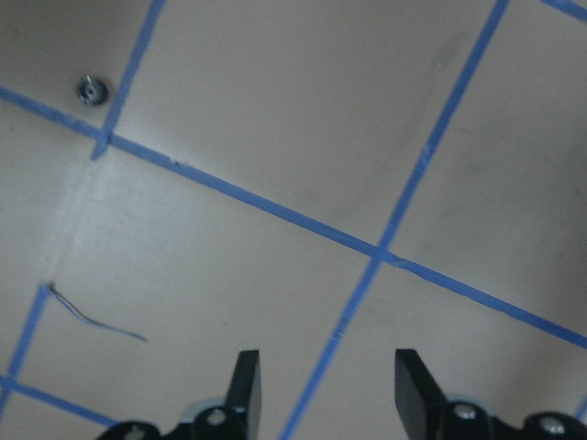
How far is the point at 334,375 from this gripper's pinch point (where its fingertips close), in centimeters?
23.7

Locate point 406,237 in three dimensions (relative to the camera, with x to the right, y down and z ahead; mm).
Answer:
(94, 15, 362)

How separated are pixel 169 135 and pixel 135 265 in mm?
114

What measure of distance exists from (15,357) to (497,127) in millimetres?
458

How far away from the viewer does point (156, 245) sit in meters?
0.361

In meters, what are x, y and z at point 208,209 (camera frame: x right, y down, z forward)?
(-0.072, -0.009, 0.356)

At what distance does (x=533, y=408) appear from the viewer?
0.389 m

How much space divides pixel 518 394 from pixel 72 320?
0.403m

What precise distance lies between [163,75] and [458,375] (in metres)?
0.360

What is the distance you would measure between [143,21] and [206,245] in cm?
18.4

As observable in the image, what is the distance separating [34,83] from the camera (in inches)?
13.34

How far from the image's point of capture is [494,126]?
0.348m

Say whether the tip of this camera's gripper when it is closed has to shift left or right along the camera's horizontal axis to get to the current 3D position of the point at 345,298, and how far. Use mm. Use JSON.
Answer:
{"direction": "right", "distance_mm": 32}

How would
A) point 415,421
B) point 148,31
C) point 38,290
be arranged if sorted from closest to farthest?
point 415,421 → point 148,31 → point 38,290

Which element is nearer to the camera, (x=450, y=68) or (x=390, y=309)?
(x=450, y=68)

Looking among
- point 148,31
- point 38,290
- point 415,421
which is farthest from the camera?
point 38,290

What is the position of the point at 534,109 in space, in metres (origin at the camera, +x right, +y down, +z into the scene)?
(0.194, -0.090, 0.346)

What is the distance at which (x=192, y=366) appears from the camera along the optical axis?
37.8 cm

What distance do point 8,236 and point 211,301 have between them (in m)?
0.178

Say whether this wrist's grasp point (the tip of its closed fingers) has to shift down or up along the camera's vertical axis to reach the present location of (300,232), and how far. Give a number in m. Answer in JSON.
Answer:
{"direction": "up", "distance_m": 0.047}

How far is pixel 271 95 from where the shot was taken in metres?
0.342

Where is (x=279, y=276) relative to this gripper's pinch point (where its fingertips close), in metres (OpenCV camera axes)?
(-0.026, -0.009, 0.206)

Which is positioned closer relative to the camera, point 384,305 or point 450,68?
point 450,68

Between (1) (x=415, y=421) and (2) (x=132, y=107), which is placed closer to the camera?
(1) (x=415, y=421)

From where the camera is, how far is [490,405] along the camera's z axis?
1.272 feet

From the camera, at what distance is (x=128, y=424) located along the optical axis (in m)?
0.104

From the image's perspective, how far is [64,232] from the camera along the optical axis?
0.358m
